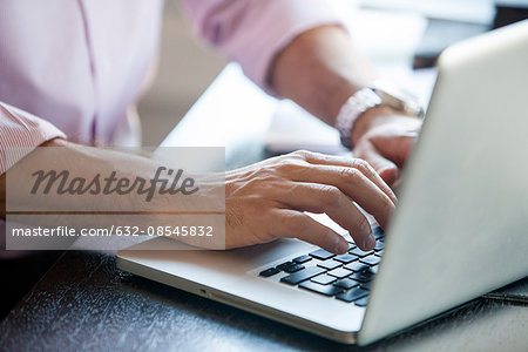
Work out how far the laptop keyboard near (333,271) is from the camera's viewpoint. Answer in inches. 31.1 inches from the camera.
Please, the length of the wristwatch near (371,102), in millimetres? Around 85 millimetres long.
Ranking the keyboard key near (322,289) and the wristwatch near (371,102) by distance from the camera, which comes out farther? The more distant is the wristwatch.
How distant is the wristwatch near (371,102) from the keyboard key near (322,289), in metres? Looks like 0.377 metres.
